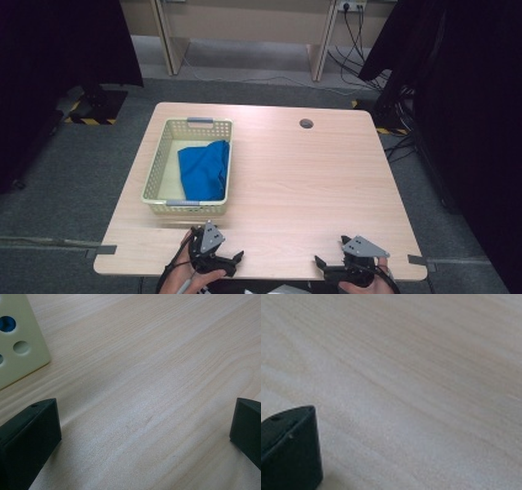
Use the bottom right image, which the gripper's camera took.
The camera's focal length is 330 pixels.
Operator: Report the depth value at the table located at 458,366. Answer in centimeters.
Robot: The camera is 12.0 centimeters from the table located at 458,366.
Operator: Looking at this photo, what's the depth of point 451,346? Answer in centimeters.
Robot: Point 451,346 sits about 12.6 centimeters away.
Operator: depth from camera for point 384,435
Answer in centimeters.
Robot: Somewhere near 10.7 centimeters.
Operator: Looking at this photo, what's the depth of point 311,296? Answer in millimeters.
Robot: Somewhere near 153 millimeters.
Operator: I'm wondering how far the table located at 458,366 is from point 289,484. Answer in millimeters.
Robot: 72 millimeters or so.
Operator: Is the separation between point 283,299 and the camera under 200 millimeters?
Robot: Yes.
